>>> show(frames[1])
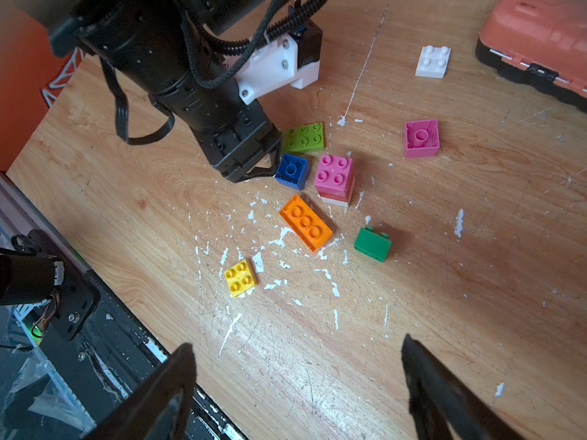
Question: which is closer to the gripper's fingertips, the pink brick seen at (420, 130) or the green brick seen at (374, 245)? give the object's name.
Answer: The green brick.

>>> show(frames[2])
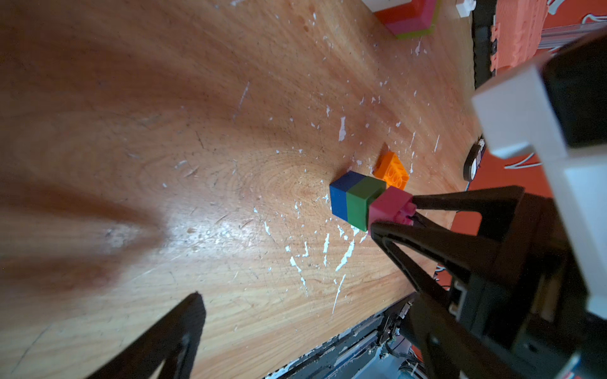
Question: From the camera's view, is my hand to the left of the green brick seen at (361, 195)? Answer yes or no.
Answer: Yes.

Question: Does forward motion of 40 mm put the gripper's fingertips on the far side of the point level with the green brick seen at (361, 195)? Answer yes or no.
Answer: No.

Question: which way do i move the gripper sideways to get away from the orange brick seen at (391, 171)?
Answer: Left.

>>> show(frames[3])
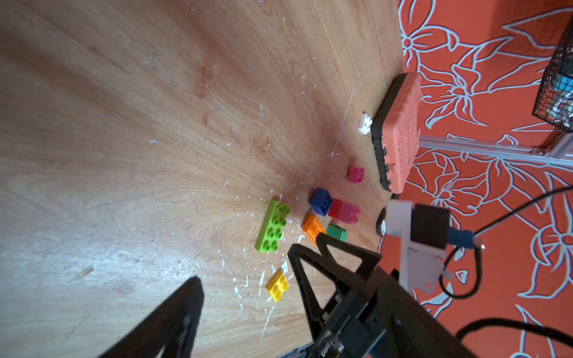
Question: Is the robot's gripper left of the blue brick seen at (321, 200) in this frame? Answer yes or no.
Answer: Yes.

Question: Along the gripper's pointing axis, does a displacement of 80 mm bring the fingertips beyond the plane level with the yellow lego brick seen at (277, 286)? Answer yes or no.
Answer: No.

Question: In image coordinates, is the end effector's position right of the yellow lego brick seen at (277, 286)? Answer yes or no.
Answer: Yes.

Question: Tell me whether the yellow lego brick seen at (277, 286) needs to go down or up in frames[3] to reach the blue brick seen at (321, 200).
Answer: Up.

